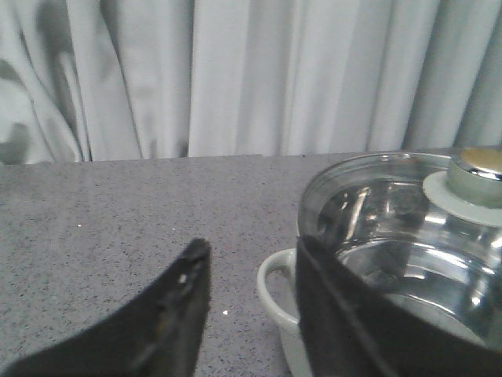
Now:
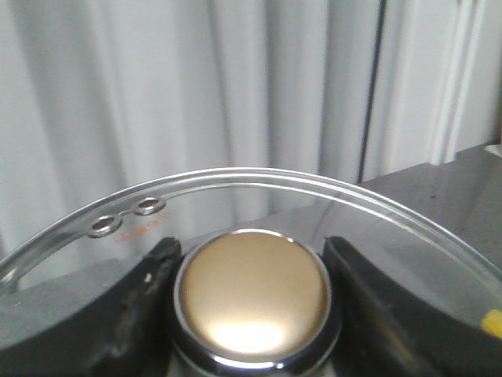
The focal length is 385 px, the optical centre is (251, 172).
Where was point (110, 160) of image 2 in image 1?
[279, 69]
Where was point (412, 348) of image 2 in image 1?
on the gripper
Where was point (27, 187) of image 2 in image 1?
[219, 75]
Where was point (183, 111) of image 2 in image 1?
[350, 32]
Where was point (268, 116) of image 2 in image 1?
[422, 55]
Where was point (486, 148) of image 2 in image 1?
out of view
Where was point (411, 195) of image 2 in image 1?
out of view
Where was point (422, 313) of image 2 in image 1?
on the gripper
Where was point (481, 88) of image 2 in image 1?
out of view
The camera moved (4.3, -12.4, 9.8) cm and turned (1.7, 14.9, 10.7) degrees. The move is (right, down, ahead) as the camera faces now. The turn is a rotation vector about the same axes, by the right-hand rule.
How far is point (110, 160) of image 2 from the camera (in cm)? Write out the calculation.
Match in image 1: (279, 69)
Lens distortion: small
Corrected for the turn = (279, 69) rotated by (-1.7, -14.9, -10.7) degrees = (160, 85)
Disparity in y = 85 - 160 = -75 px
Pixels from centre = 85 - 172 = -87 px
Depth = (focal length · move down - pixels from centre · move ahead) / disparity = (385 · (-12.4) - (-87) · 9.8) / (-75) = (-4774 - (-852.6)) / (-75) = -3921.4 / (-75) = 52.3 cm
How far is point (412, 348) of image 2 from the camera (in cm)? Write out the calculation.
Match in image 1: it moves with the camera, so can't triangulate
Estimated depth ≈ 6.5 cm
